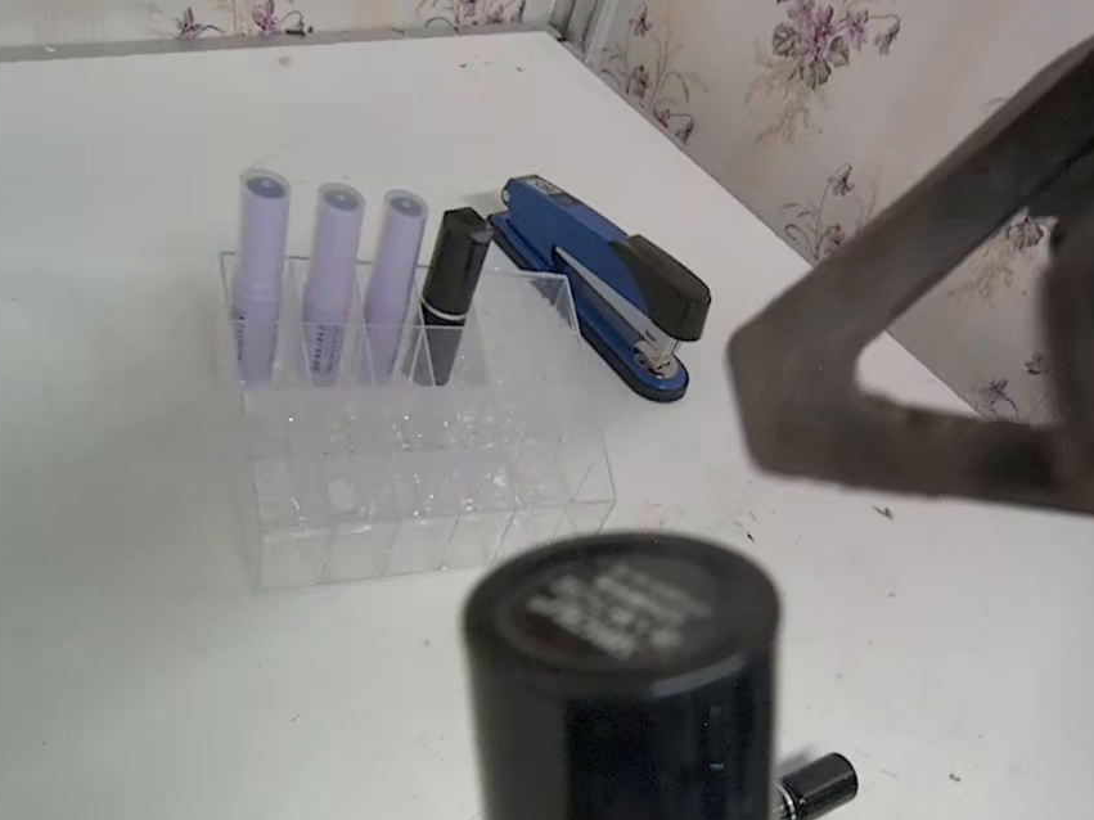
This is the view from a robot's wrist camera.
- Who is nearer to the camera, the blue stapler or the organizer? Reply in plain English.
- It's the organizer.
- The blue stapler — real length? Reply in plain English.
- Probably 139 mm.
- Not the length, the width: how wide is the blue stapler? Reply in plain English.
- Approximately 57 mm.
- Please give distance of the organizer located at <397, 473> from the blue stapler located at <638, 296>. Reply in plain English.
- Around 167 mm, point to point.
